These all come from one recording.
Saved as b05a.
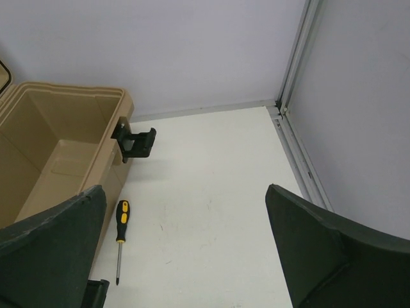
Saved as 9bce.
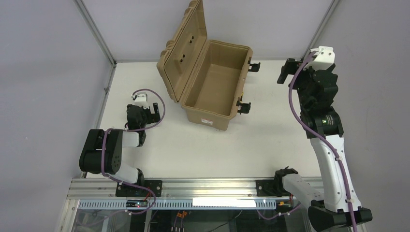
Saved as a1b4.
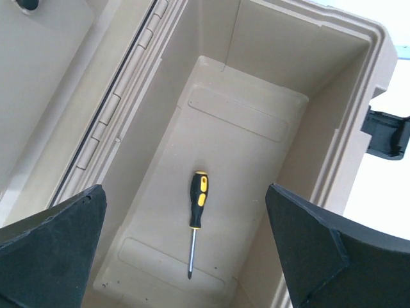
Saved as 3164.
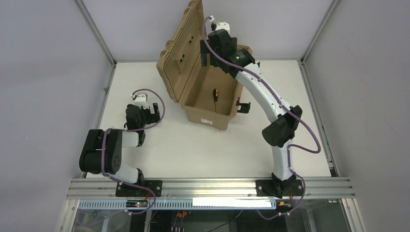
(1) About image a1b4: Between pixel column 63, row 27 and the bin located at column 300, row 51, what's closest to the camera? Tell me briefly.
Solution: Pixel column 63, row 27, by the look of it.
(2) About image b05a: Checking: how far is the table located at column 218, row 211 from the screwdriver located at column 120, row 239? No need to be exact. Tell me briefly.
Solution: 19cm
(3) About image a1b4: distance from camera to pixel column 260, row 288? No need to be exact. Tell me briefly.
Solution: Estimated at 32cm.
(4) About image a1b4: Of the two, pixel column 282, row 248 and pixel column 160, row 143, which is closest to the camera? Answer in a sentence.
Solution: Pixel column 282, row 248 is the nearer one.
